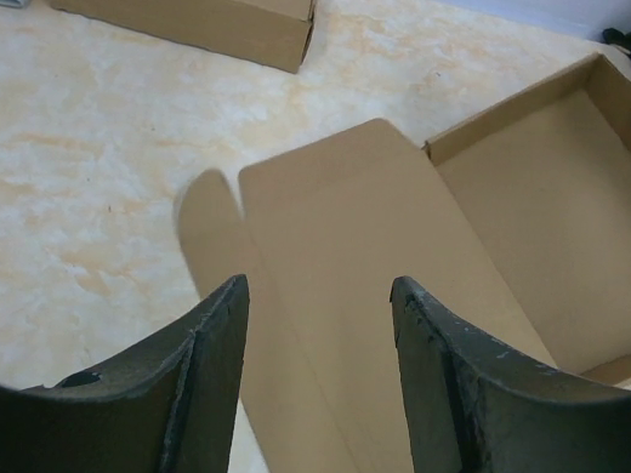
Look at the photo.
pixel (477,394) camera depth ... 69 millimetres.
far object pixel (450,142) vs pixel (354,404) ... Pixel (450,142).
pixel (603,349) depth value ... 423 millimetres.
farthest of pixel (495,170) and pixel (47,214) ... Pixel (495,170).
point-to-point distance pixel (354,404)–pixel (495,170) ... 277 millimetres.
